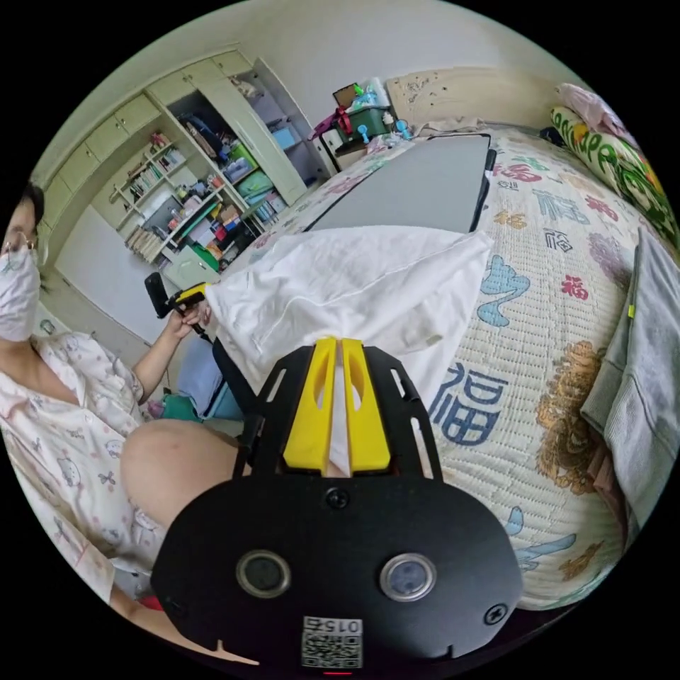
Could you figure out which of the spot at pixel (223, 253) and the spot at pixel (203, 239) is farther away? Answer: the spot at pixel (223, 253)
Check whether the spot at pixel (479, 492) lies at a greater depth than the spot at pixel (280, 197). Answer: no
how far away is the spot at pixel (455, 356) from the camera in this shot Answer: 27.4 centimeters
the depth at the spot at pixel (484, 212)? Answer: 36.9 centimeters
